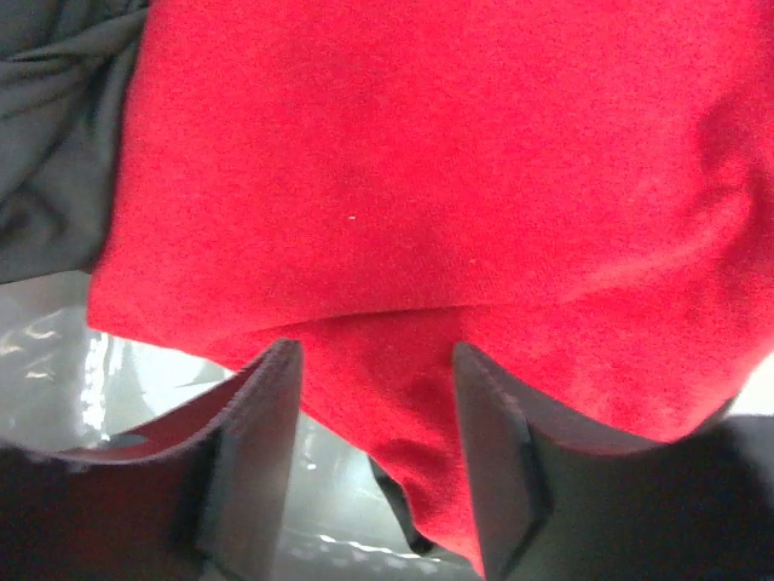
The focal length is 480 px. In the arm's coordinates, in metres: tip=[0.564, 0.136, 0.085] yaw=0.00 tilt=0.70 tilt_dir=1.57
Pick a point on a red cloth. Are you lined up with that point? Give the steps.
Red cloth: at (382, 182)
Where the gripper would land, going straight down: (378, 341)
Offset right in the image: about 0.002 m
Offset up in the image: about 0.052 m
Image right, in the arm's axes = (cos(yaw), sin(yaw)) = (cos(0.00), sin(0.00)) = (1.000, 0.000)
Image up, in the arm's axes = (-sin(yaw), cos(yaw)) = (0.000, 1.000)
Move = offset right * image right + offset up * image up = 0.002 * (1.000, 0.000) + 0.052 * (0.000, 1.000) = (0.002, 0.052) m
Target = tip + move = (0.564, 0.136) + (0.002, 0.052) = (0.566, 0.188) m
Length of the move = sqrt(0.002^2 + 0.052^2) = 0.052 m
Lined up (within 0.02 m)? 0.052 >= 0.02, so no
